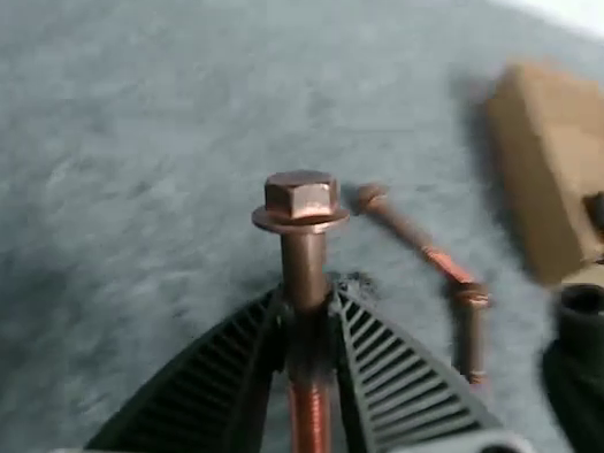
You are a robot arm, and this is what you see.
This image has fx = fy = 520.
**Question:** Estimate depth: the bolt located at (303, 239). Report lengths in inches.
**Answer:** 4.2 inches

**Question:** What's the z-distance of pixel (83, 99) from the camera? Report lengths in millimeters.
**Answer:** 253 millimeters

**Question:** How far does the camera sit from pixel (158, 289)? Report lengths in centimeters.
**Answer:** 21.5 centimeters

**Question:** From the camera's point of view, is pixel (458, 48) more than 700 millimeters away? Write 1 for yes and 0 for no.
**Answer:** 0

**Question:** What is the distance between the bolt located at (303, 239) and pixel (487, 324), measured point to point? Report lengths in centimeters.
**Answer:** 19.4 centimeters

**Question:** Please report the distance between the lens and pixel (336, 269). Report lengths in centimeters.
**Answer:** 25.2 centimeters

